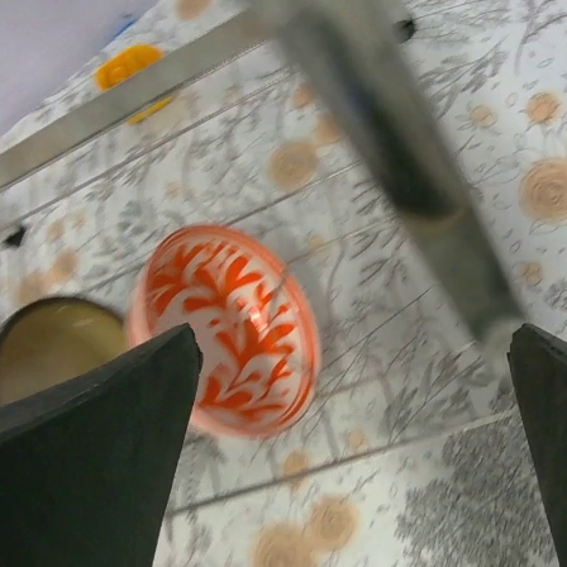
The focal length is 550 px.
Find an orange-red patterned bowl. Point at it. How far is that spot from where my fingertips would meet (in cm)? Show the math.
Where the fingertips would meet: at (352, 337), depth ≈ 14.9 cm
Orange-red patterned bowl: at (218, 285), depth ≈ 27.5 cm
Ahead = object depth − fingertip depth = 27.5 − 14.9 = 12.6 cm
Right of the fingertips ≈ -6.8 cm
Down from the fingertips ≈ -1.0 cm
Straight-line distance = √(ahead² + right² + down²) = √(12.6² + (-6.8)² + (-1.0)²) = 14.4 cm
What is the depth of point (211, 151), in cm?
43.0
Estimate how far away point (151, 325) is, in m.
0.249
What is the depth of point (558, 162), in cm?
32.7
